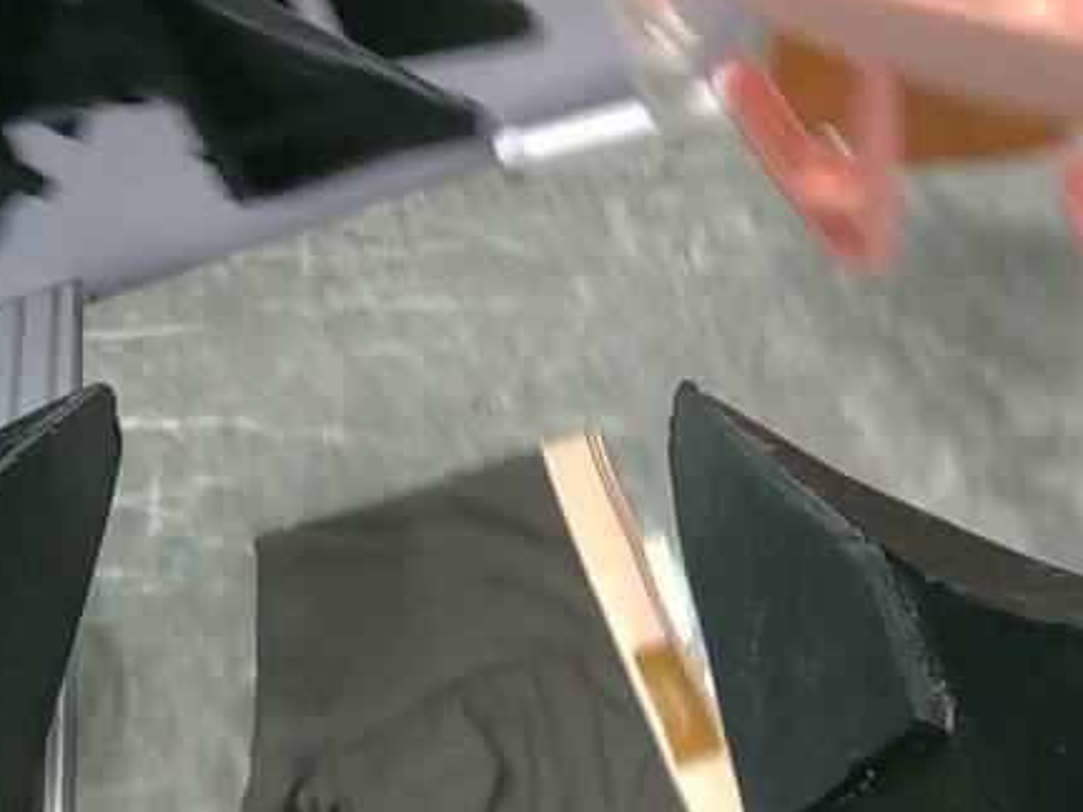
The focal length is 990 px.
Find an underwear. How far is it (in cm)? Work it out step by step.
Location: (449, 728)
Edge pixels: (245, 789), (625, 675)
Size in pixels = sqrt((625 - 245)^2 + (789 - 675)^2) = 397 px
Actual size: about 20.4 cm
Distance from the camera = focal length * actual size / size in pixels = 990 * 20.4 / 397 = 50.9 cm
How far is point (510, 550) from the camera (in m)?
0.55
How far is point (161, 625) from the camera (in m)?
0.58
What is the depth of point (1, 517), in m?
0.11
